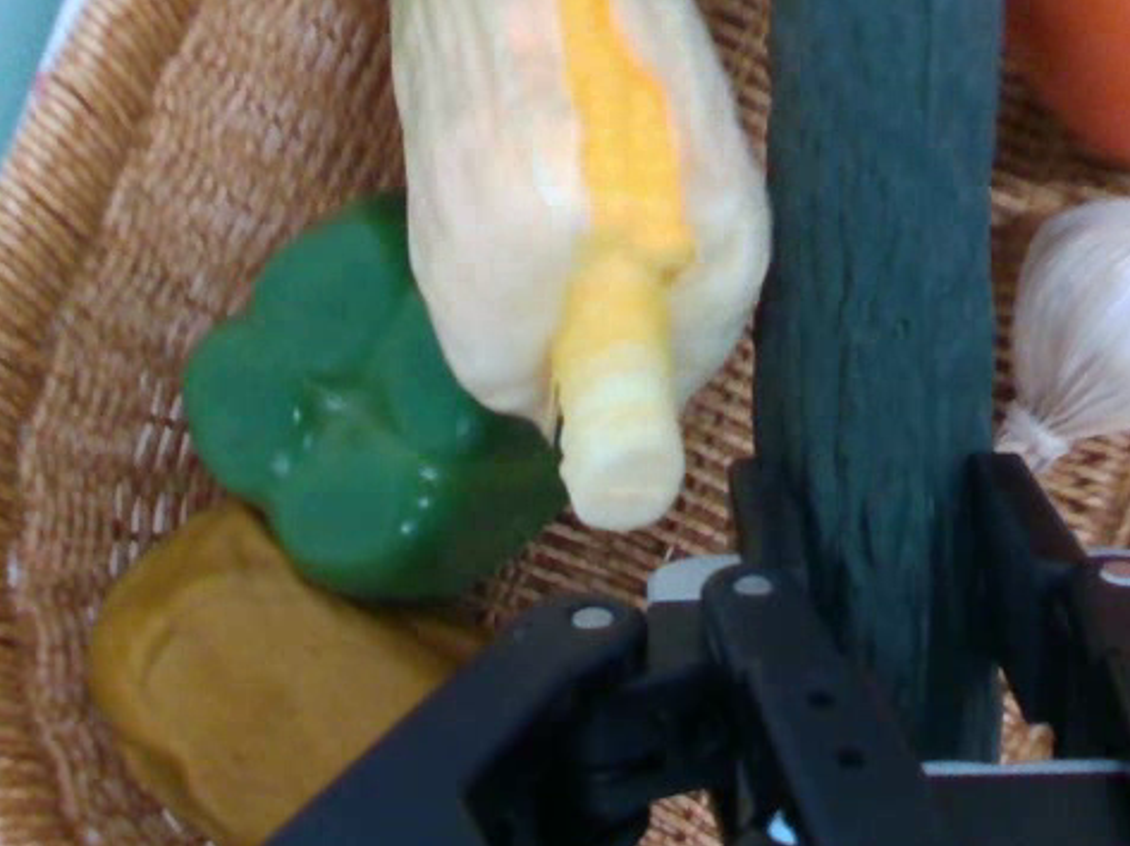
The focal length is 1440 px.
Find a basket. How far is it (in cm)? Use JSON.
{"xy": [213, 103], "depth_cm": 29.7}
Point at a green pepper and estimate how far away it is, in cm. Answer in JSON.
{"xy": [400, 491], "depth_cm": 25.0}
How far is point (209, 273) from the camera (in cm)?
30.6
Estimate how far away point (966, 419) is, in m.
0.188
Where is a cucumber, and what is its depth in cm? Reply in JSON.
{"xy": [873, 388], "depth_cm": 18.4}
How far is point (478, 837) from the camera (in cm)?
10.9
